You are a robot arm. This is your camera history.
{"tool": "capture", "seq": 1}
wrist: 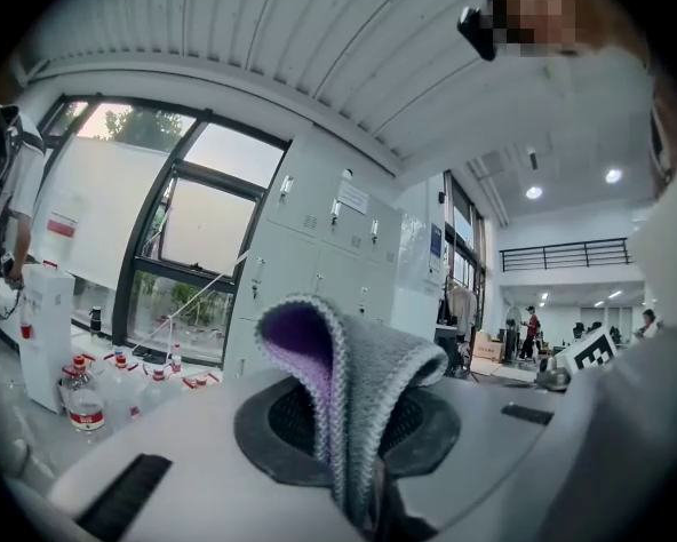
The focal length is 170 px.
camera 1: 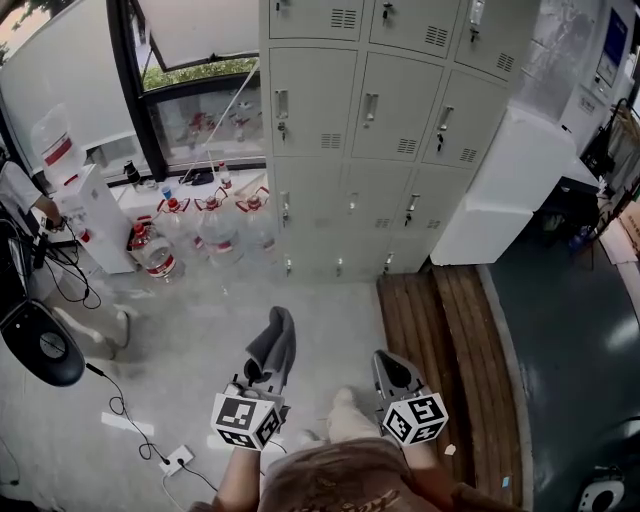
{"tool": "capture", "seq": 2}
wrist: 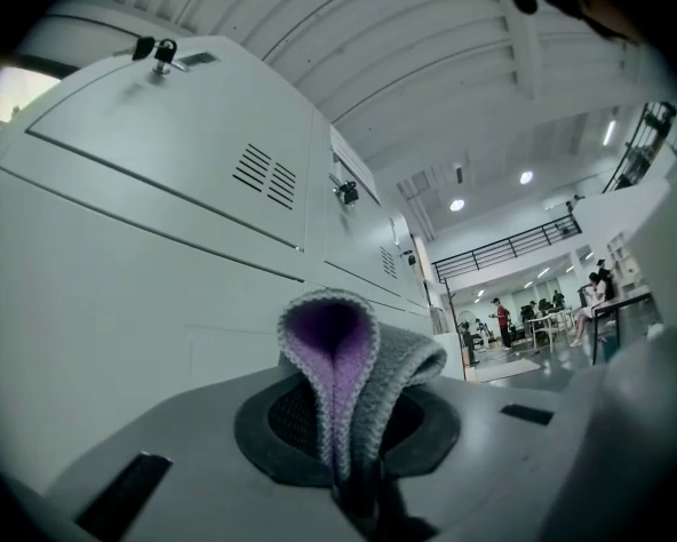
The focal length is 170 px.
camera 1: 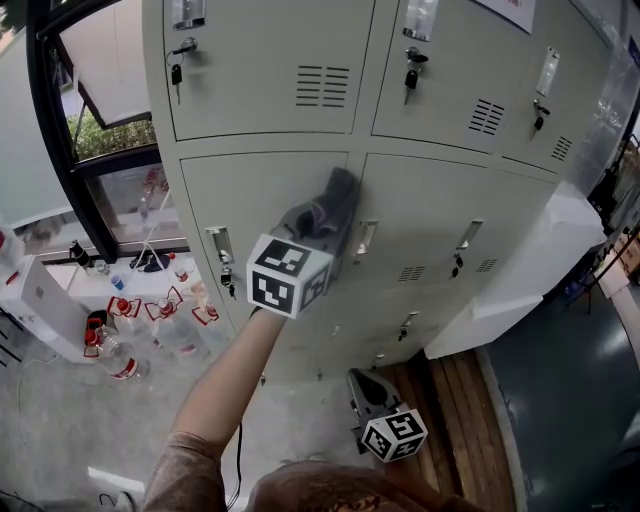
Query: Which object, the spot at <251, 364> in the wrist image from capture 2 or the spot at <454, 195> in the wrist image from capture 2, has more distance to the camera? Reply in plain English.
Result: The spot at <454, 195> in the wrist image from capture 2 is the farther one.
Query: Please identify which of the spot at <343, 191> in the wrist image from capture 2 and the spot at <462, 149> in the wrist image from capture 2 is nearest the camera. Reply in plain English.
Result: Looks like the spot at <343, 191> in the wrist image from capture 2.
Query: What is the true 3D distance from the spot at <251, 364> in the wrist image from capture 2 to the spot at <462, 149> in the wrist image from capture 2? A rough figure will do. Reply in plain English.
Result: Estimated: 1.8 m.
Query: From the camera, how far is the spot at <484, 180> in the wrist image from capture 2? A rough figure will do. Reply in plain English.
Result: Roughly 3.9 m.
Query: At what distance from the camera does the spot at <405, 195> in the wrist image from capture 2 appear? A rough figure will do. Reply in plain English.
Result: The spot at <405, 195> in the wrist image from capture 2 sits about 4.7 m away.
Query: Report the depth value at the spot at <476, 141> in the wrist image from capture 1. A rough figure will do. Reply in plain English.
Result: The spot at <476, 141> in the wrist image from capture 1 sits about 1.0 m away.
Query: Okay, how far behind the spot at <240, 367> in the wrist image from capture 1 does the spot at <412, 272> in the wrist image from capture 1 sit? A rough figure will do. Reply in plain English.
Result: It's 0.7 m farther away.
